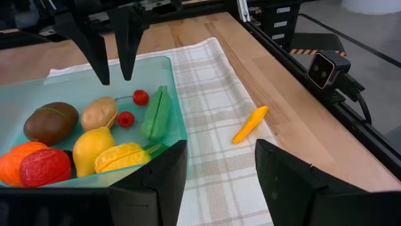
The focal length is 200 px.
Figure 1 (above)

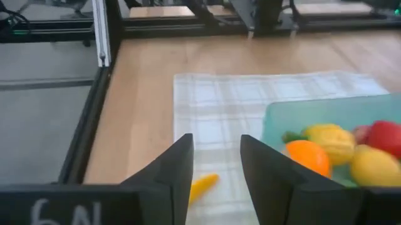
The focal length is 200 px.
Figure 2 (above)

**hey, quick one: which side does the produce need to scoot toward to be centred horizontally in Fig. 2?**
Left.

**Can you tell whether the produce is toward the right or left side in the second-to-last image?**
Left.

